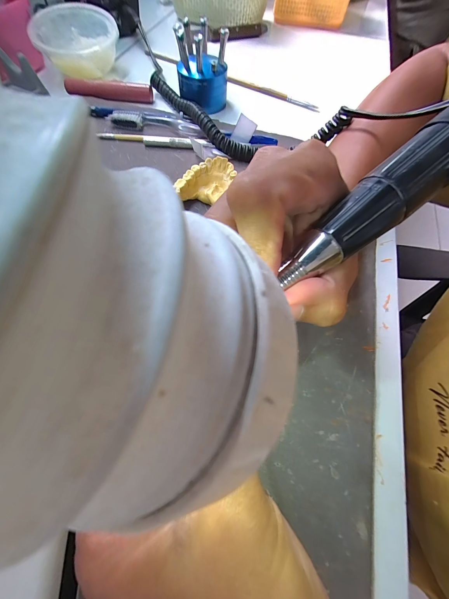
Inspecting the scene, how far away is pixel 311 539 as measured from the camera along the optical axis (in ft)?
0.413

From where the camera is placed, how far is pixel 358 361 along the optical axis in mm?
169

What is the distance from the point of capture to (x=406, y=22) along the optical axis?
0.755 m

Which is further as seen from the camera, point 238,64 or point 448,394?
point 238,64

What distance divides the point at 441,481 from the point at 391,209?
199 mm

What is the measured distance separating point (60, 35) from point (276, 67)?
1.147 ft

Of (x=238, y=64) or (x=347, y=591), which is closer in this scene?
(x=347, y=591)

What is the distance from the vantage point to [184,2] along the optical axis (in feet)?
1.360

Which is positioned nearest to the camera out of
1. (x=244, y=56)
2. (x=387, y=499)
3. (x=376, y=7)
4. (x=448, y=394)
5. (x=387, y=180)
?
(x=387, y=180)

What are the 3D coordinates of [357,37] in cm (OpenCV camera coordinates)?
(23.2, -45.6, 42.8)

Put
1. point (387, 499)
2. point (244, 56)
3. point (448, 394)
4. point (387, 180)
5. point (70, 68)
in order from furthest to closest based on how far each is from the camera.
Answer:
point (244, 56)
point (70, 68)
point (448, 394)
point (387, 499)
point (387, 180)

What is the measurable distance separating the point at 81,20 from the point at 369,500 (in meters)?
0.556

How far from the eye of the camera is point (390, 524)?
0.429ft

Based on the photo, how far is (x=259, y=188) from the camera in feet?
0.276

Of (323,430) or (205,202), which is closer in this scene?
(323,430)

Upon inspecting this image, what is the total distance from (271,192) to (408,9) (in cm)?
124.0

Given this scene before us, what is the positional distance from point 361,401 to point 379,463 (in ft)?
0.110

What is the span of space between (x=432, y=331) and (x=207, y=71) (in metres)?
0.372

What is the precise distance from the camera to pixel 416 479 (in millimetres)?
193

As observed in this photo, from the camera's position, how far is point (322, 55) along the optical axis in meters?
0.450

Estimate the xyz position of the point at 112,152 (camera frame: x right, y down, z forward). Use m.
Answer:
(-0.120, -0.157, 0.262)

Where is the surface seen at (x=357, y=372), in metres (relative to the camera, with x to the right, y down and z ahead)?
(0.090, 0.049, 0.165)

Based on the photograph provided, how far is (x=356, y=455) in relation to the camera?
143 millimetres
